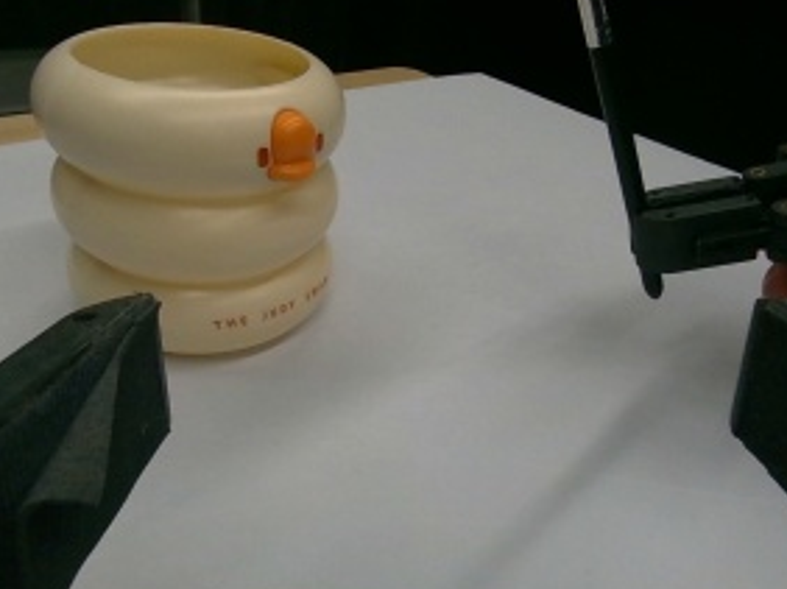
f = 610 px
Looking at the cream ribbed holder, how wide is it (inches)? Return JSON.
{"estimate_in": 3.8}
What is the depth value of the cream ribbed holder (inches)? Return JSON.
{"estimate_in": 6.9}
